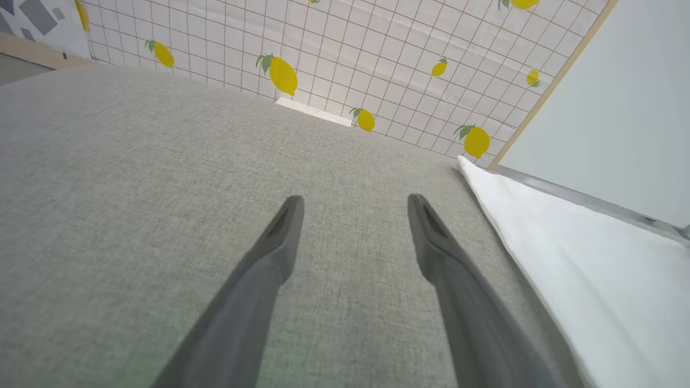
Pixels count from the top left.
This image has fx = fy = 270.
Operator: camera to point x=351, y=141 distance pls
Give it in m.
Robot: approximately 0.240 meters
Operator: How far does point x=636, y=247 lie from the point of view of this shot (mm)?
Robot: approximately 234 millimeters
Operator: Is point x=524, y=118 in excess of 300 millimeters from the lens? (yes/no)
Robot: yes
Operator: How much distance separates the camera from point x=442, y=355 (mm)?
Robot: approximately 111 millimeters
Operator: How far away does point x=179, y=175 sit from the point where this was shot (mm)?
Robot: approximately 150 millimeters
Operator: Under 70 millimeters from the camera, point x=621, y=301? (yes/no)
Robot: no
